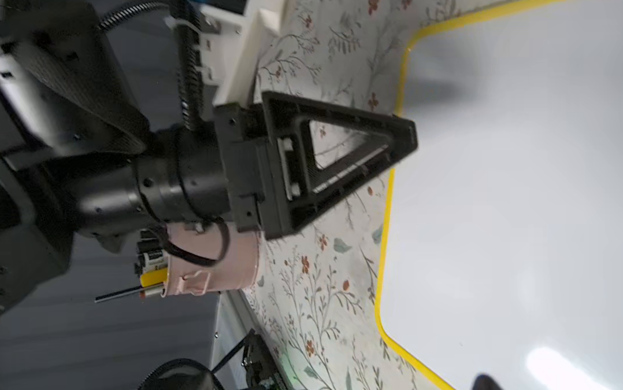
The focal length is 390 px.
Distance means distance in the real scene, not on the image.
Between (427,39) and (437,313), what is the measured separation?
17.1 cm

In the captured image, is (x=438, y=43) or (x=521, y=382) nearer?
(x=521, y=382)

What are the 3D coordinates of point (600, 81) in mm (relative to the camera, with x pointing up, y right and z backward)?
(47, 129, -160)

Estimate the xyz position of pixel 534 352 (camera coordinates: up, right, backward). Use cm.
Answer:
(-7.2, 11.1, -18.6)

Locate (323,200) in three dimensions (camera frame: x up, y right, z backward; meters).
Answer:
(-0.002, 0.007, -0.192)

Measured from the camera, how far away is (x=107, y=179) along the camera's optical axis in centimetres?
22.3

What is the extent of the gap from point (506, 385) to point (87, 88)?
0.247 meters

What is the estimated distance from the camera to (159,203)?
0.223 metres

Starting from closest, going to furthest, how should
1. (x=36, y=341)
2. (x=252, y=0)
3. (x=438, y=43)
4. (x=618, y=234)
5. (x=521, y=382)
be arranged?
(x=618, y=234), (x=521, y=382), (x=252, y=0), (x=438, y=43), (x=36, y=341)

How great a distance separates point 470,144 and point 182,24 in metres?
0.177

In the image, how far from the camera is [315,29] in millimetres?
417

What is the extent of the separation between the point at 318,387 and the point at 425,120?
0.869ft

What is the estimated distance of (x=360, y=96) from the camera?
13.06 inches

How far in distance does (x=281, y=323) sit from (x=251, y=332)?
0.297 feet

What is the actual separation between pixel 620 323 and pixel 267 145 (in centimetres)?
16.6

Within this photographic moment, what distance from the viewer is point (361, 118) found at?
18.8cm

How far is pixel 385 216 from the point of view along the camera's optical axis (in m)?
0.298

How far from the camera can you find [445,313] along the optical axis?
240mm

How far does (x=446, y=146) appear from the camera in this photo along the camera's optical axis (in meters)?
0.242

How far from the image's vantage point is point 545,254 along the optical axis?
182mm

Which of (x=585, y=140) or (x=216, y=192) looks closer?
(x=585, y=140)

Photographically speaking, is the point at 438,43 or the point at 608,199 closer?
the point at 608,199

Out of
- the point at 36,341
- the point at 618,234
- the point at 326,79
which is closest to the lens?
the point at 618,234
